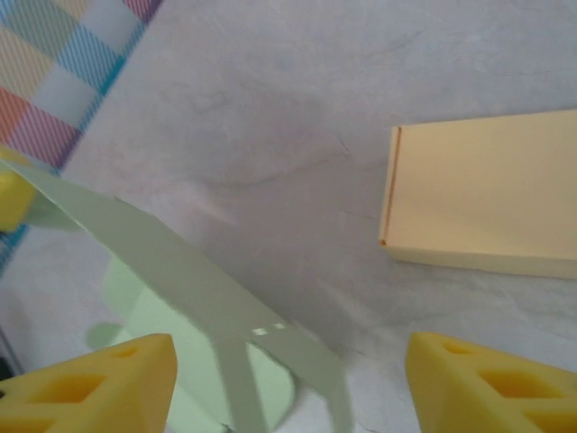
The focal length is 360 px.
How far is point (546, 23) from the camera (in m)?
0.30
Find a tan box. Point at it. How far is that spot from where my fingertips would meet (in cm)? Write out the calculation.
Where the fingertips would meet: at (290, 351), depth ~ 9.3 cm
Tan box: at (481, 194), depth ~ 23.7 cm
Forward = object depth - fingertip depth = 23.7 - 9.3 = 14.4 cm
Right of the fingertips ~ 13.2 cm
Down from the fingertips ~ -5.1 cm
Distance = sqrt(forward**2 + right**2 + down**2) = sqrt(14.4**2 + 13.2**2 + (-5.1)**2) = 20.2 cm
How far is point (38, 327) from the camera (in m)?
0.51
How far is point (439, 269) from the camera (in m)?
0.28
